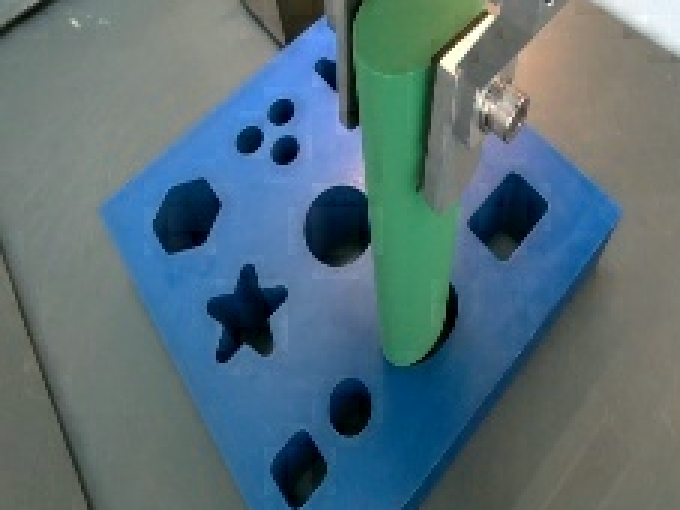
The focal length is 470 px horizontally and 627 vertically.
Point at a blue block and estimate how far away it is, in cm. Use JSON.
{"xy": [328, 445], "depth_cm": 22.8}
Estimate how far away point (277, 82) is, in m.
0.331
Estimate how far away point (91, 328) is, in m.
0.319
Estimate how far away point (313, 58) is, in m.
0.338
